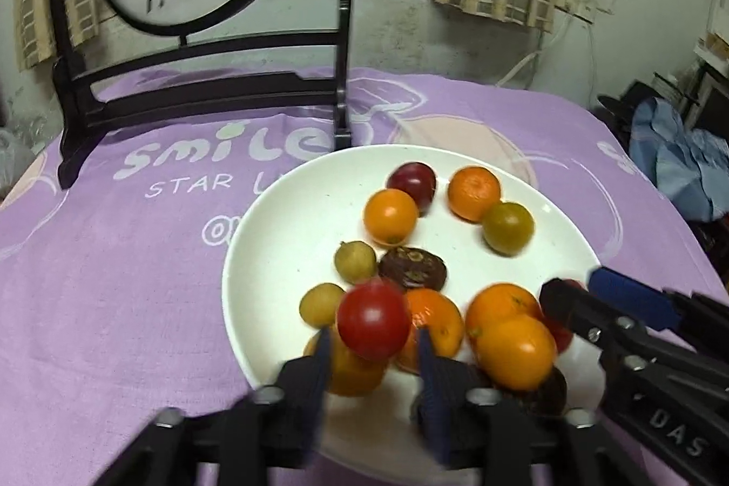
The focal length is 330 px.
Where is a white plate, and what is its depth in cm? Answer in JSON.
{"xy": [286, 230], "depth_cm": 22.2}
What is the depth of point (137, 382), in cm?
15.0
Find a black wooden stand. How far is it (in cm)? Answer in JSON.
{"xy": [200, 95], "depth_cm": 30.4}
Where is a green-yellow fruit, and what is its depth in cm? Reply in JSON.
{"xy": [507, 228], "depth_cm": 22.2}
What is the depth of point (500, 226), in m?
0.224
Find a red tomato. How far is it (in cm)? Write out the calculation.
Location: (372, 319)
Endpoints: (357, 356), (391, 282)
Size in the image = √((391 - 357)² + (356 - 282)²) = 81 px
True size ≈ 2.9 cm
Distance from the camera = focal length × true size / size in the image = 330 × 2.9 / 81 = 11.8 cm
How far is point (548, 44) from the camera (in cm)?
81.6
